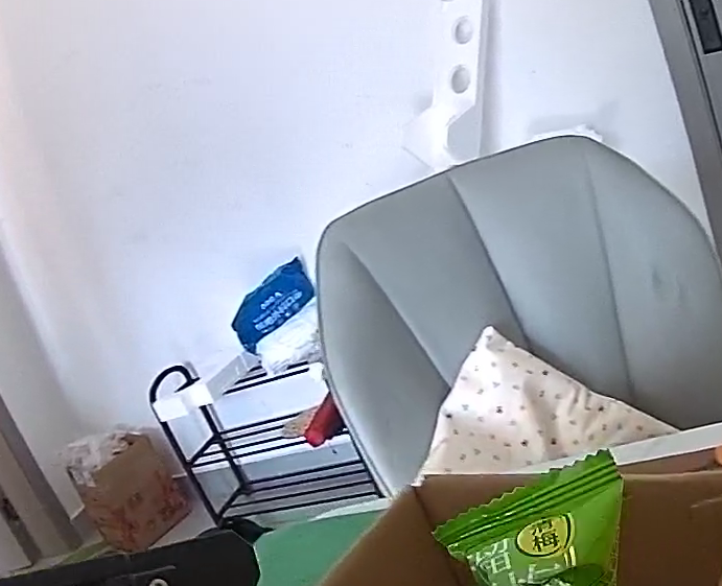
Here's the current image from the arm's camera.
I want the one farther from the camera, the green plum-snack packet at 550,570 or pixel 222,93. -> pixel 222,93
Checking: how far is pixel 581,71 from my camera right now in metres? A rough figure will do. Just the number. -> 1.7
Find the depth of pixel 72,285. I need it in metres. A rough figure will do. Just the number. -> 2.5
